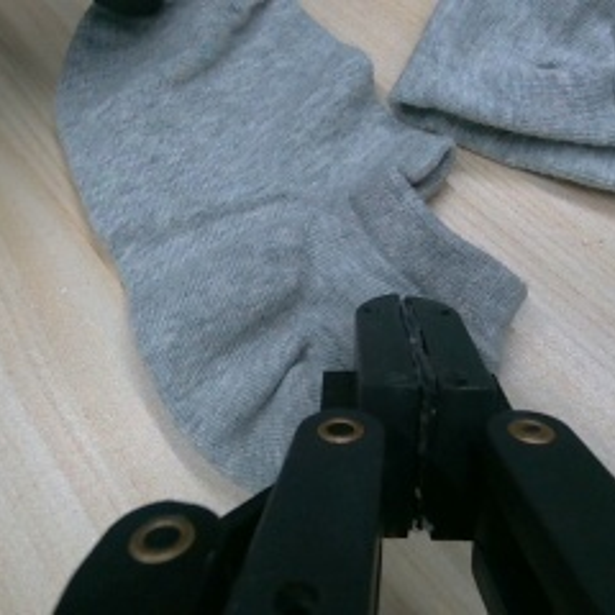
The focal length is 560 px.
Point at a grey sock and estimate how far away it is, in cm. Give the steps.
Location: (252, 172)
Opposite edges: (122, 275), (413, 130)
Apparent size = √((413 - 122)² + (275 - 130)²) = 325 px
Actual size ≈ 7.5 cm
Depth = focal length · actual size / apparent size = 560 · 7.5 / 325 = 12.9 cm
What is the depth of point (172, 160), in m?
0.129
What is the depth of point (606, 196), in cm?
13.2
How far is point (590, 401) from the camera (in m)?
0.111
